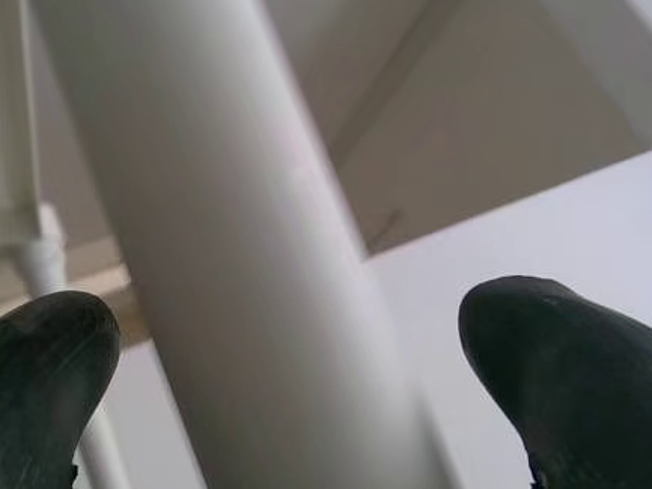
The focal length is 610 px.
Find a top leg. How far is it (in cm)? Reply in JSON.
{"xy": [240, 288], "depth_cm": 7.4}
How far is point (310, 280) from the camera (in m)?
0.07
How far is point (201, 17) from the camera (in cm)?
8.0
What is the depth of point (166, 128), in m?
0.08
